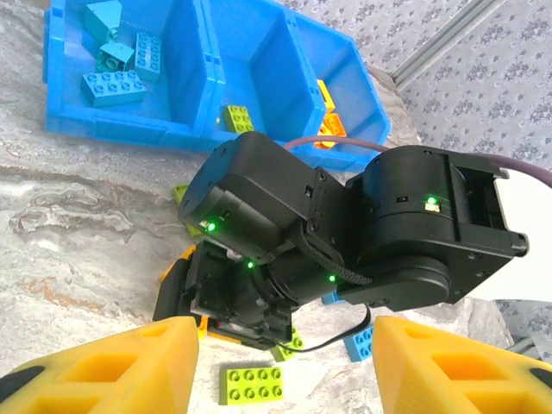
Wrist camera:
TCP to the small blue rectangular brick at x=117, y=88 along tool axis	13.8 inches
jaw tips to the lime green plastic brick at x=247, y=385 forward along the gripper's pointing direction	6.2 inches
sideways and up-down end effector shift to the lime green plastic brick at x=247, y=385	Left by 1.4 inches / down by 9.2 inches
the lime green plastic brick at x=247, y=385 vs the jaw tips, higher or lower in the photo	Lower
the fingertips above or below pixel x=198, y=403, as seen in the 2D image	Above
